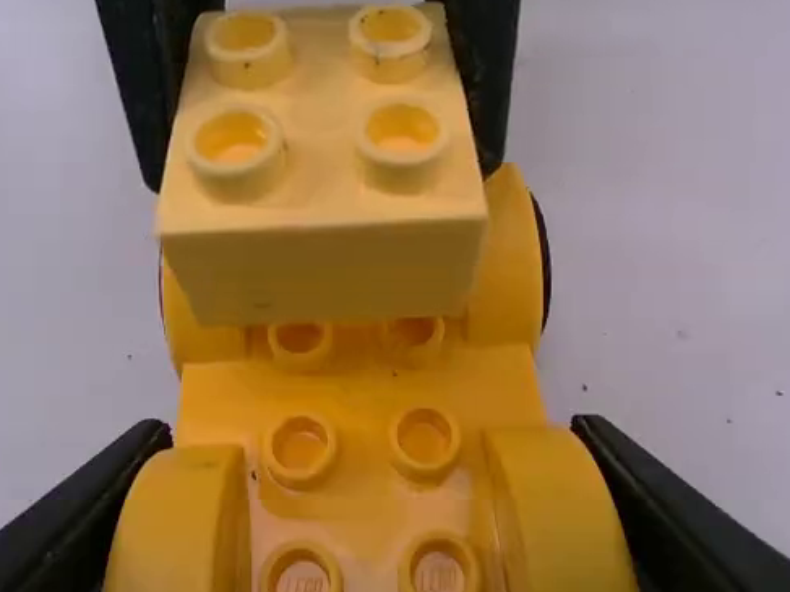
Question: To line the hand up with the yellow block at 323,193, how far left or right, and how far up or down? No need to be exact.
Answer: 1 cm left and 5 cm up, then it's aligned.

